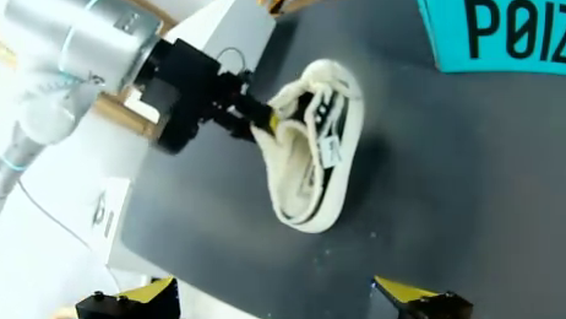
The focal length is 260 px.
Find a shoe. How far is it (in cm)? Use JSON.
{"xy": [322, 106], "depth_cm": 28.6}
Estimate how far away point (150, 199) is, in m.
0.629
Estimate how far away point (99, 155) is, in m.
1.262
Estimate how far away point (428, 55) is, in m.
0.310
